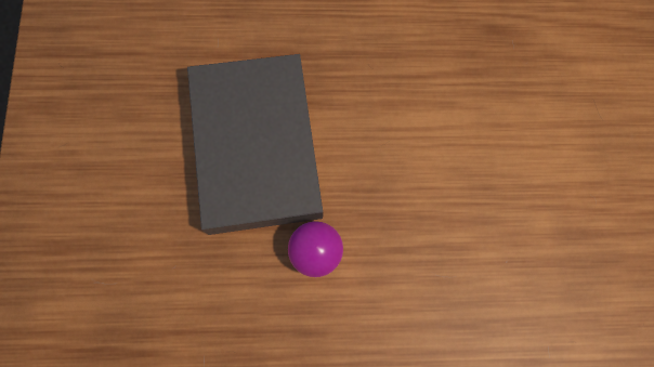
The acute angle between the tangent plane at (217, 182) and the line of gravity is 90 degrees.
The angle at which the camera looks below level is 76 degrees.
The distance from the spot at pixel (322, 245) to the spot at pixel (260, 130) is 11 cm.
